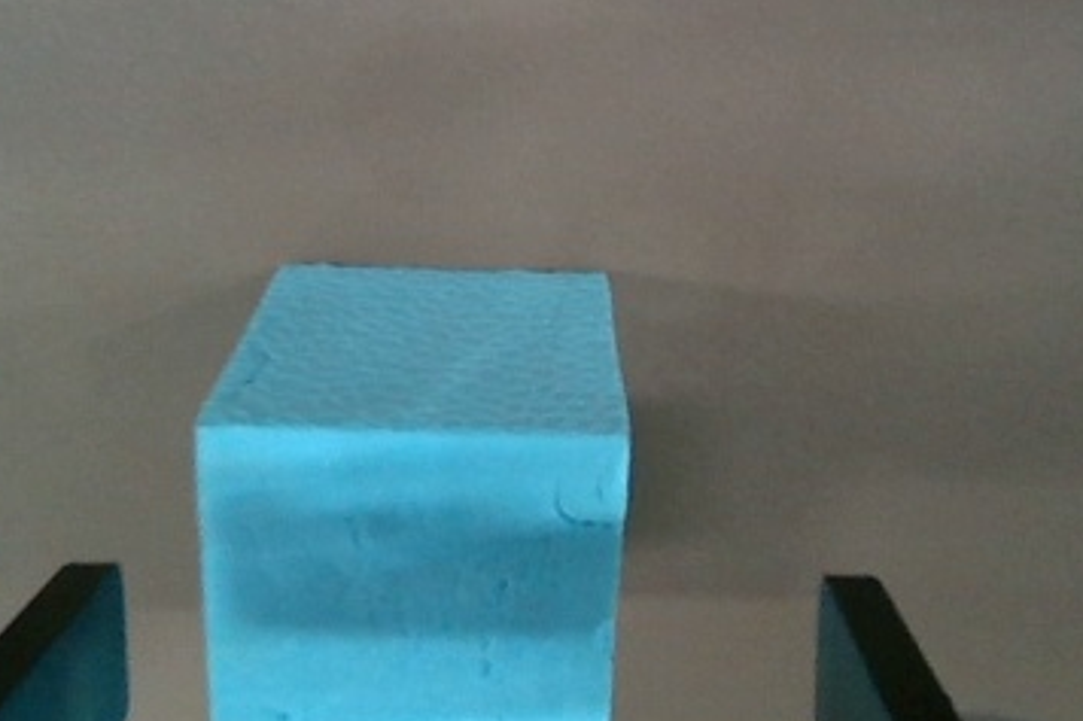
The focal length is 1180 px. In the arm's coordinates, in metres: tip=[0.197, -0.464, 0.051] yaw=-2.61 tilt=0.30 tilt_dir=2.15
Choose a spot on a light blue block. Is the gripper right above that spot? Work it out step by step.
Light blue block: at (418, 524)
Spot straight below the gripper: (474, 631)
Error right in the picture ≈ -0.007 m
Error up in the picture ≈ 0.018 m
Picture right, in the arm's axes = (cos(yaw), sin(yaw)) = (cos(-2.61), sin(-2.61)) = (-0.862, -0.507)
Picture up, in the arm's axes = (-sin(yaw), cos(yaw)) = (0.507, -0.862)
Move = error right × picture right + error up × picture up = -0.007 × (-0.862, -0.507) + 0.018 × (0.507, -0.862) = (0.015, -0.012) m
Goal = tip + move = (0.197, -0.464) + (0.015, -0.012) = (0.212, -0.476) m
Distance to move = √(0.015² + (-0.012)²) = 0.019 m
Lined up (within 0.02 m)? 0.019 < 0.02, so yes
